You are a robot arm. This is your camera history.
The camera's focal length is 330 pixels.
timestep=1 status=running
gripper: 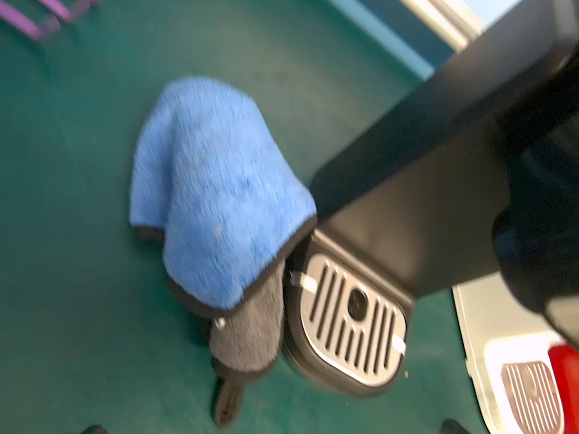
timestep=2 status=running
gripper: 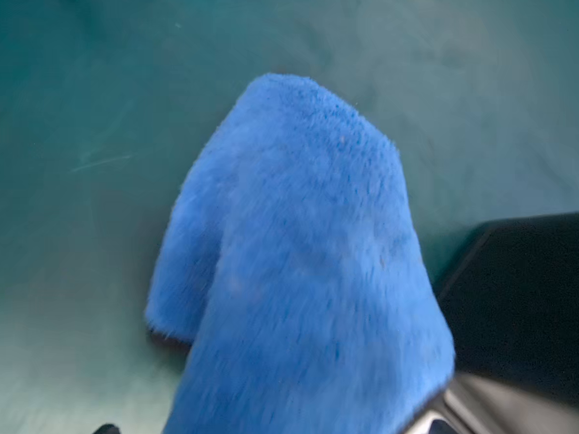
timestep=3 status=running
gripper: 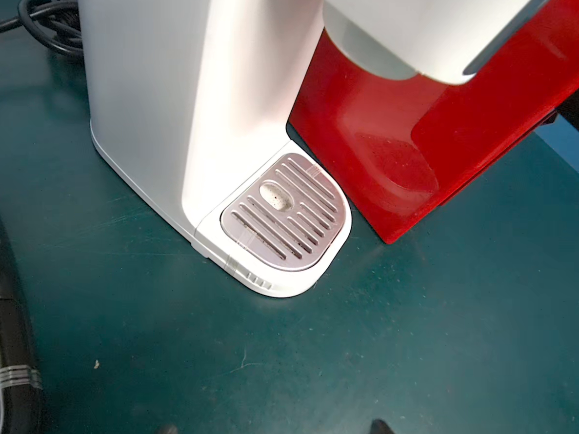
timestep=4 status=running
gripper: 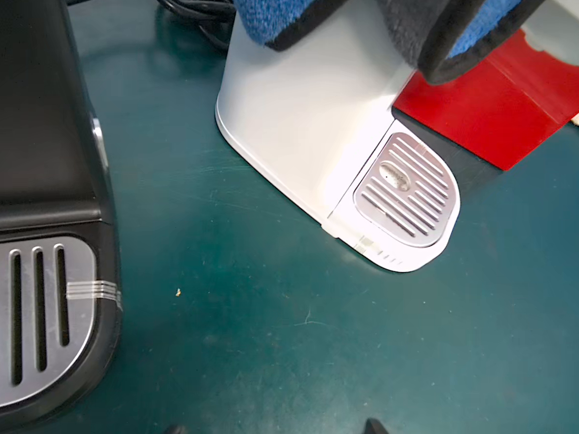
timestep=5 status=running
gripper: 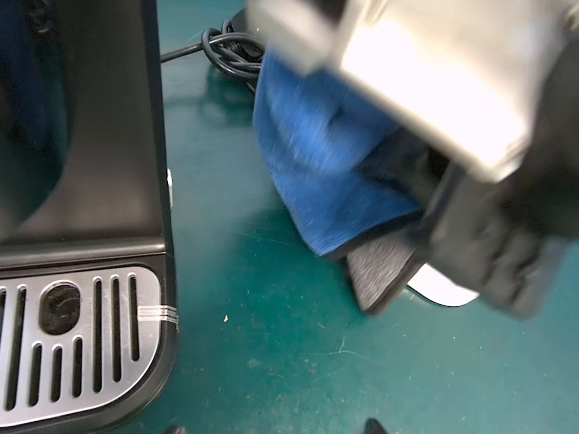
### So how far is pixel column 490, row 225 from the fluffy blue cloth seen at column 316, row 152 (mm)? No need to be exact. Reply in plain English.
Roughly 68 mm.

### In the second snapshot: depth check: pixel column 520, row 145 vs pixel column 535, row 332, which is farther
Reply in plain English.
Farther: pixel column 520, row 145

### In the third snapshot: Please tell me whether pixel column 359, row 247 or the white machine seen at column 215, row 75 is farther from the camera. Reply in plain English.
pixel column 359, row 247

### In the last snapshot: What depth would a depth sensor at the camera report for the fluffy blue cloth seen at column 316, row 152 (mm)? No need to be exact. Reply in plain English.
140 mm, roughly.

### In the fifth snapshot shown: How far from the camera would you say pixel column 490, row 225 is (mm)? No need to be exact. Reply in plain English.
Looks like 108 mm.

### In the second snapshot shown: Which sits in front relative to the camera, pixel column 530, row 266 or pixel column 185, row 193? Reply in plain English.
Pixel column 185, row 193, it seems.

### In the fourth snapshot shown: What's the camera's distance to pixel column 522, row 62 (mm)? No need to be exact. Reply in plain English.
Around 265 mm.

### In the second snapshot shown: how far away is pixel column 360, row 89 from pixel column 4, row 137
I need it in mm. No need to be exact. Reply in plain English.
Straight line: 162 mm.

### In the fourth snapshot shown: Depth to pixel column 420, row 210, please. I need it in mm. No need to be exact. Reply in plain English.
About 241 mm.

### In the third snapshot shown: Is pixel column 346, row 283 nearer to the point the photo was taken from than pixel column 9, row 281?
no

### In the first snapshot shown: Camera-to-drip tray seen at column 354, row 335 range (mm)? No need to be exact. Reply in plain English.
Its depth is about 229 mm.

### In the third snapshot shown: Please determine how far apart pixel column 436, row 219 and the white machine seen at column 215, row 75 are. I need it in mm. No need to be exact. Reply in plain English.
Straight line: 246 mm.

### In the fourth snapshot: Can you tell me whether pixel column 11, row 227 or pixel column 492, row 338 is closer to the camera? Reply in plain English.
That's pixel column 11, row 227.

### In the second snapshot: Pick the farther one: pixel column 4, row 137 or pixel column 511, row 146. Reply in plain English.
Pixel column 511, row 146 is deeper.

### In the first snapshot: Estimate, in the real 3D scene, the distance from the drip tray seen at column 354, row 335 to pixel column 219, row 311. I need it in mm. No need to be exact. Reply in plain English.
Approximately 117 mm.

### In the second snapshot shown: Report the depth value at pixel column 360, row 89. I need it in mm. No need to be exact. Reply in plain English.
Approximately 179 mm.

